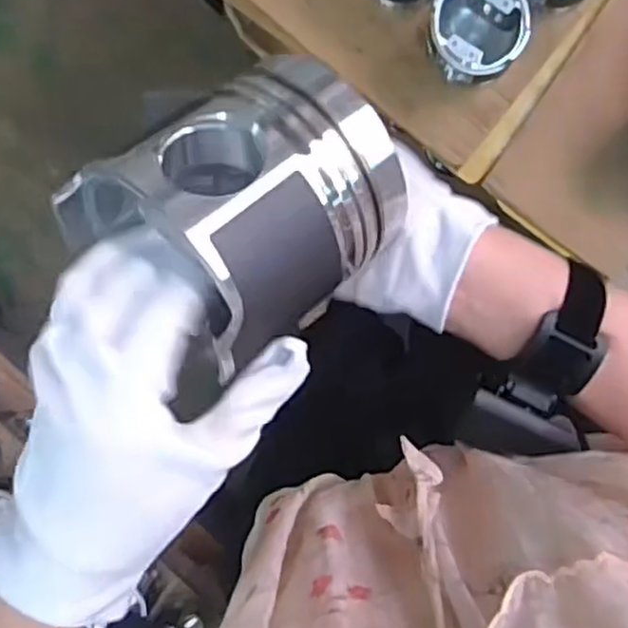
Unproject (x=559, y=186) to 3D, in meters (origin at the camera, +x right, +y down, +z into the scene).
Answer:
(0.293, -0.150, 0.827)

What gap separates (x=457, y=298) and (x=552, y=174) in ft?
1.807

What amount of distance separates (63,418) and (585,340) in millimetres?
228

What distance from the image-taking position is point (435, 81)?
0.843 metres

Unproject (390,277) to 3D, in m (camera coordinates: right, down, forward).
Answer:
(0.039, -0.017, 0.349)

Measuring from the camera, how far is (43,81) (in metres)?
1.532

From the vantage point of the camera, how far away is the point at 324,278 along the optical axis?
11.76 inches

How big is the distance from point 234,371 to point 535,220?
64.1 cm

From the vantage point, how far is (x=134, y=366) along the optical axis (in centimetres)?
27.7

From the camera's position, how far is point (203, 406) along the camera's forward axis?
11.36 inches

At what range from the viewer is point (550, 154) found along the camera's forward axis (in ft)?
2.698

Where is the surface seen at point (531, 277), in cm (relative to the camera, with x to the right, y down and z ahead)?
(10.6, -1.7, 33.8)

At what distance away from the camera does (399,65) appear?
0.851m

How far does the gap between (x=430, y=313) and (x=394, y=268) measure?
0.097ft

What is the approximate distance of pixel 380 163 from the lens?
30.7 centimetres

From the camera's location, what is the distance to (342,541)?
321 millimetres
